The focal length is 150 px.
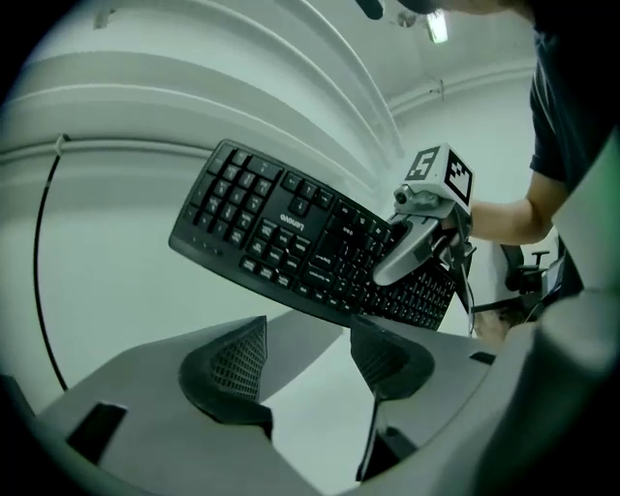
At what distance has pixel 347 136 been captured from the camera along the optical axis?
1.02 m

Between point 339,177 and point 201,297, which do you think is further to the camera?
point 339,177

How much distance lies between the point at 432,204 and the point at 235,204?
207mm

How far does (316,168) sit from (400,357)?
1.17 m

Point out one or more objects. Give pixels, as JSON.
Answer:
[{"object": "keyboard", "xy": [311, 246]}]

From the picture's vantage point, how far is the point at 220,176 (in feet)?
0.35

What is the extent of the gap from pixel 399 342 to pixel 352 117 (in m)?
1.28

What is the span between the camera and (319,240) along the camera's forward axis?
5.22 inches

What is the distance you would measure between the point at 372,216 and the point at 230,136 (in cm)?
77.9

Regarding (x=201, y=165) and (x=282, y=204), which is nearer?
(x=282, y=204)

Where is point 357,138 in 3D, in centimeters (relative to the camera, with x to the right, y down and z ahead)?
(42.0, -94.2, 105.8)

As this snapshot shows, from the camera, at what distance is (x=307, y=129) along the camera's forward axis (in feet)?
2.46

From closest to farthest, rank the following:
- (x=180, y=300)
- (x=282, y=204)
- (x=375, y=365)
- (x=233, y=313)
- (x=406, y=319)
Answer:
(x=375, y=365) < (x=282, y=204) < (x=406, y=319) < (x=180, y=300) < (x=233, y=313)

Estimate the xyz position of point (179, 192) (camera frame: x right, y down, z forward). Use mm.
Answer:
(-515, -218, 450)

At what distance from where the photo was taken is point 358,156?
4.162 feet

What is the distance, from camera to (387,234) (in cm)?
14.6

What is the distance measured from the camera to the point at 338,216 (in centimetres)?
13.4

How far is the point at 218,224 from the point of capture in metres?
0.11
